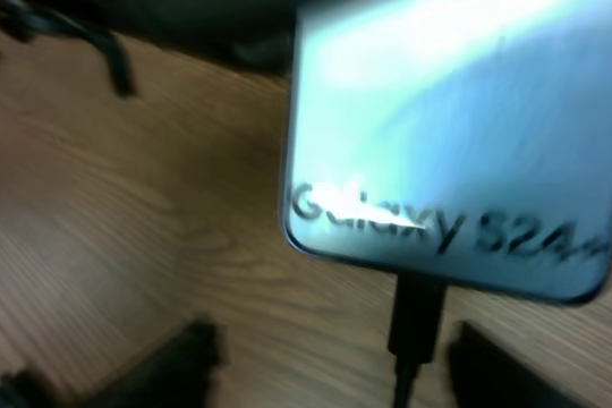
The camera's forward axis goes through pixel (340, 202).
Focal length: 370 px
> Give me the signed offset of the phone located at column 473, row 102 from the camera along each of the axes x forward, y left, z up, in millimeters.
(73, -27, 20)
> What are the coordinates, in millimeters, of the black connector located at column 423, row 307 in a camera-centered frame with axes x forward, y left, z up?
(96, -22, -27)
